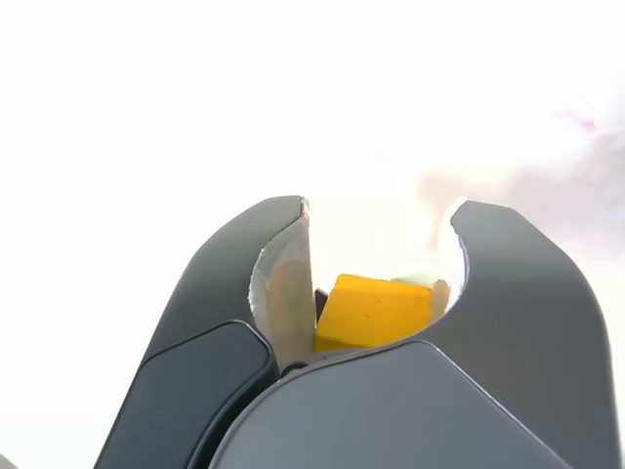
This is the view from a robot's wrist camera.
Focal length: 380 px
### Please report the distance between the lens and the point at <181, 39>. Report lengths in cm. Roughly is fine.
25cm

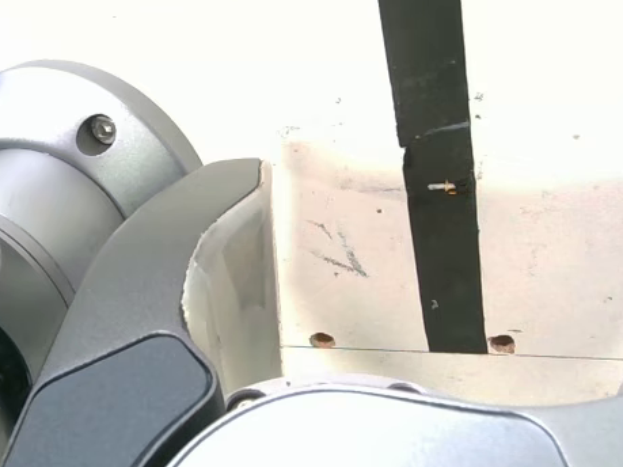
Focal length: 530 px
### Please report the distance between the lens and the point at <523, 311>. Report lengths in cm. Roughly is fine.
18cm

